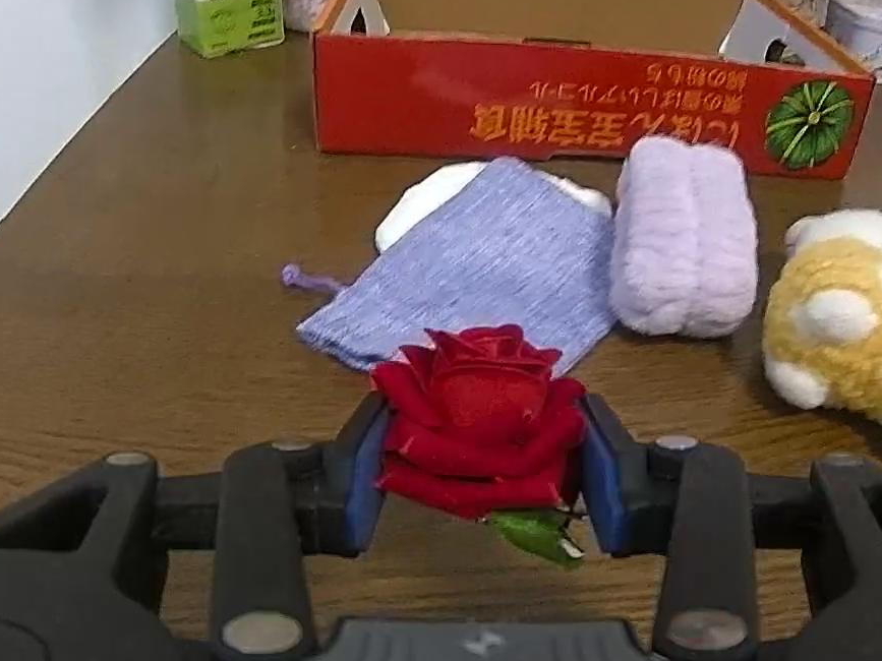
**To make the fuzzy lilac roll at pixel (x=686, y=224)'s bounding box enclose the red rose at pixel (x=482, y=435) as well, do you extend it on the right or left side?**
left

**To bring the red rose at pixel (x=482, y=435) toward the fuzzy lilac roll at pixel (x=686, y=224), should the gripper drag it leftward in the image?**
no

